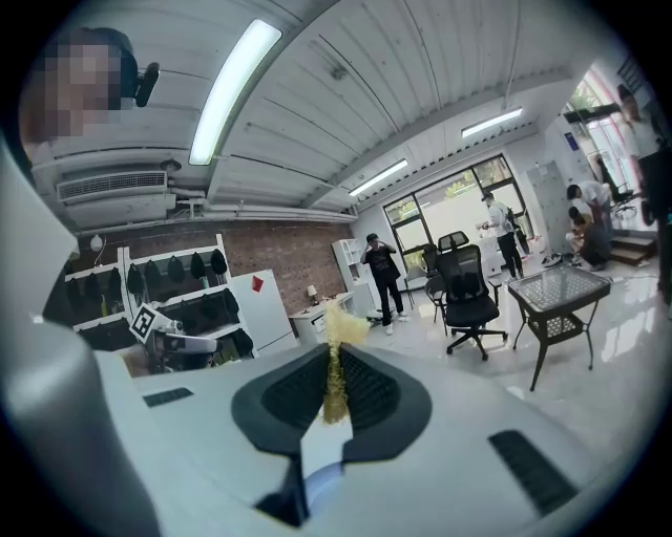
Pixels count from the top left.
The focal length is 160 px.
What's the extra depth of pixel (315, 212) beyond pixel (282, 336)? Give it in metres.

1.39m

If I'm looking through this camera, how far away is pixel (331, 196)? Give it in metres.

3.49m

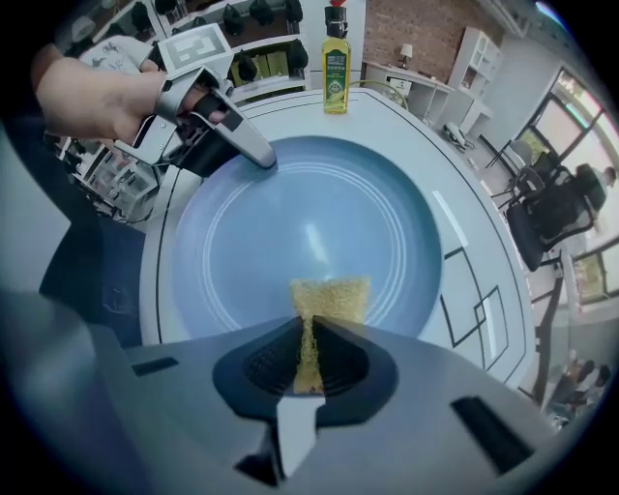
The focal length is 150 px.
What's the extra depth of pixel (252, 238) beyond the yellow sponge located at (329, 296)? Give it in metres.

0.03m

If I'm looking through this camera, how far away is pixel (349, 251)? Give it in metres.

0.14m

